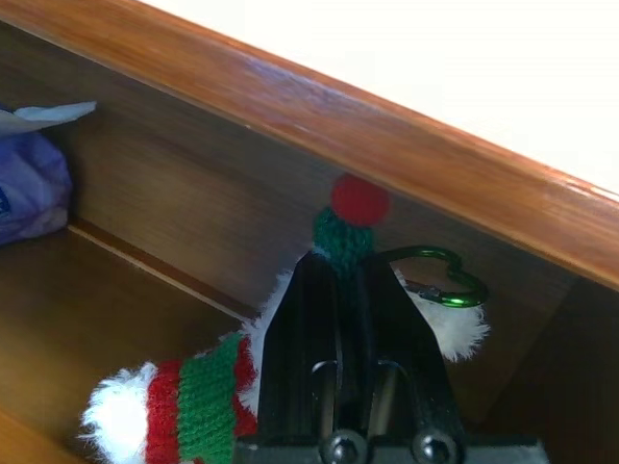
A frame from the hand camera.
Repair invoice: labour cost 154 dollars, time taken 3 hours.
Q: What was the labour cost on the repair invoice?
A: The labour cost was 154 dollars.
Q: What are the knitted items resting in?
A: A wooden drawer or box
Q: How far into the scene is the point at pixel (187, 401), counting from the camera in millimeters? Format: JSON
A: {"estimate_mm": 120}
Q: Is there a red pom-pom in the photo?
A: Yes, there is
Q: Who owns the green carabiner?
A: The photo can't show that
